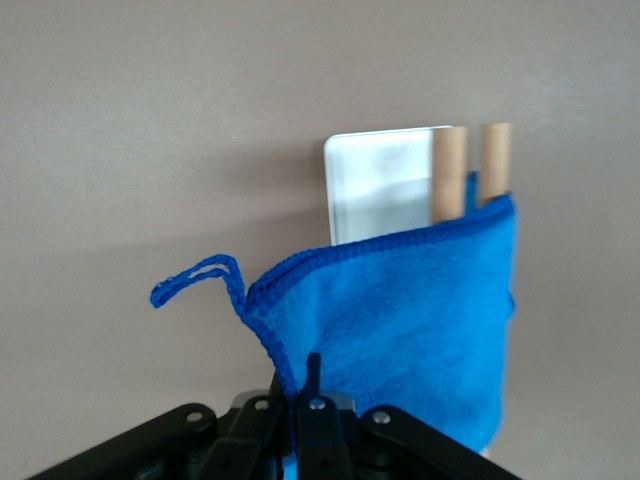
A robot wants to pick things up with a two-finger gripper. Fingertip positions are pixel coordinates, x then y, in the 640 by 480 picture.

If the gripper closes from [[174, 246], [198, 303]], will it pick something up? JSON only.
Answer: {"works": true}

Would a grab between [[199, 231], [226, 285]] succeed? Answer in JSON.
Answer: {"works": true}

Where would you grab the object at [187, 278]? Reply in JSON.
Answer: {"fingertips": [[175, 261], [201, 289]]}

